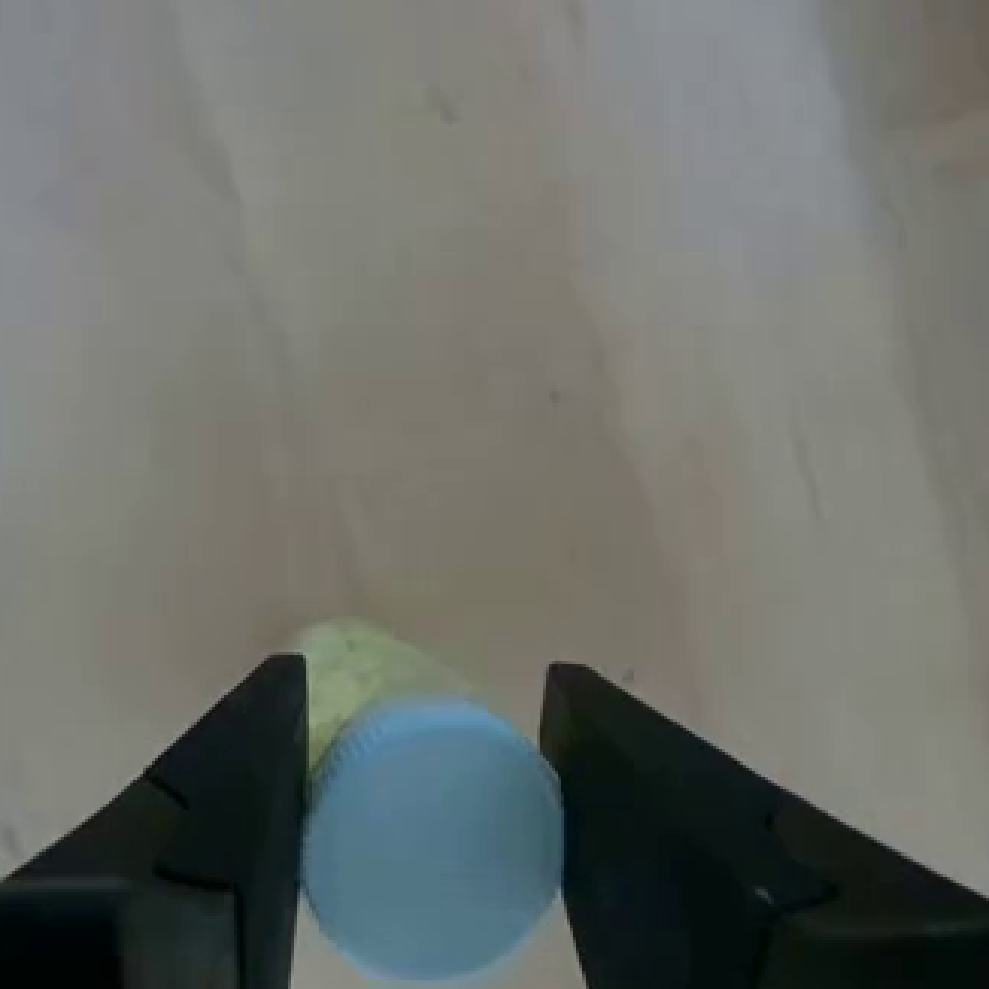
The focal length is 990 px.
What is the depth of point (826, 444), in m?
0.159
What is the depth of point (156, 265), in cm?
14.5
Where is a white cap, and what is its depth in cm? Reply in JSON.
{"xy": [435, 838], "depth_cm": 8.9}
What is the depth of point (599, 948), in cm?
8.6
